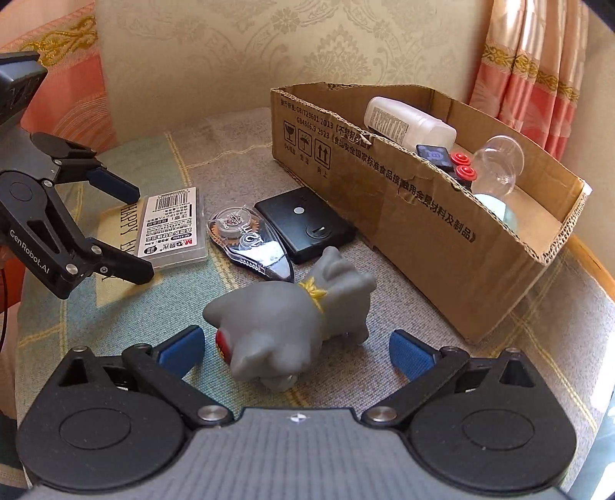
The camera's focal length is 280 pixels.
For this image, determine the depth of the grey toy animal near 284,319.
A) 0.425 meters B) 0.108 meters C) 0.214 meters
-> B
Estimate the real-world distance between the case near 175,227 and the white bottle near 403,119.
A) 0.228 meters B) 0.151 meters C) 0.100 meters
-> A
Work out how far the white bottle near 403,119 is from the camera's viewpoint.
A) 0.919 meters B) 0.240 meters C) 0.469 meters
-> B
